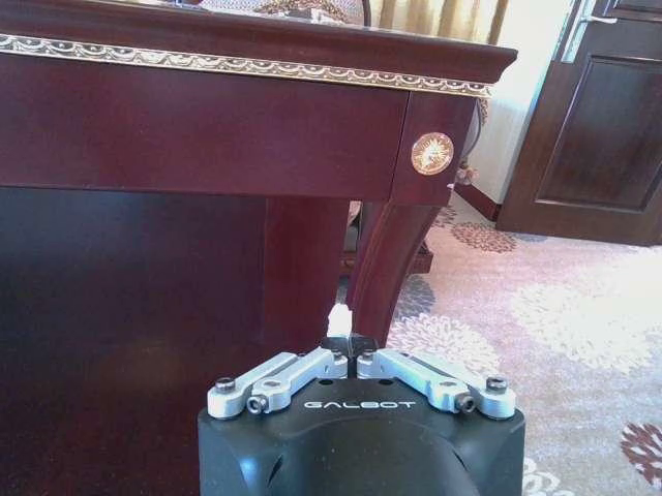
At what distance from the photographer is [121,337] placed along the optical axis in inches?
37.28

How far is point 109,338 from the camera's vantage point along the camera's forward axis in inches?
37.11

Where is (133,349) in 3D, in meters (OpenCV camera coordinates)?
(-0.466, 0.240, 0.968)

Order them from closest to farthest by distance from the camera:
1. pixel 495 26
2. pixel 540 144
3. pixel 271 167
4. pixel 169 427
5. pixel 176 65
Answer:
1. pixel 176 65
2. pixel 271 167
3. pixel 169 427
4. pixel 540 144
5. pixel 495 26

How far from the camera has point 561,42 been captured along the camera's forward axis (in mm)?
1605

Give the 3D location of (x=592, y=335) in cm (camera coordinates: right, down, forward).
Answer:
(88.0, 28.3, 133.8)

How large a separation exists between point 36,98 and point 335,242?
67.1 cm

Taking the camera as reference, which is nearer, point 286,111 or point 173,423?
point 286,111

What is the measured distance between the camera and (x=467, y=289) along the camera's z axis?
149.5cm

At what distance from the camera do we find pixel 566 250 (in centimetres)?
186.5

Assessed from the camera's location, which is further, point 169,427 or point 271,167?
point 169,427

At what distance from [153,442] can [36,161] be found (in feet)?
2.129

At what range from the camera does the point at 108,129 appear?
344 millimetres

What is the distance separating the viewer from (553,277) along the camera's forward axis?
1642mm

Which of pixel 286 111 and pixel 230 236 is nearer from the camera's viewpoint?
pixel 286 111

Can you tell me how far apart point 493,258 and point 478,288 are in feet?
0.938

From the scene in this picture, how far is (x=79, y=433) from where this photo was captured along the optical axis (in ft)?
2.609

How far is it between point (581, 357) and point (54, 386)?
4.677ft

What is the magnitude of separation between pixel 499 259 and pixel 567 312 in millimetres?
363

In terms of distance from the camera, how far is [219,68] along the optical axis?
13.05 inches

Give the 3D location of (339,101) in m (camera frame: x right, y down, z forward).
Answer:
(0.011, -0.133, 0.360)

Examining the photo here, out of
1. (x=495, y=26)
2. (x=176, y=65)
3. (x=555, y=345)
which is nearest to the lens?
(x=176, y=65)

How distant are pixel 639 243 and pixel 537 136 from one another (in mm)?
812
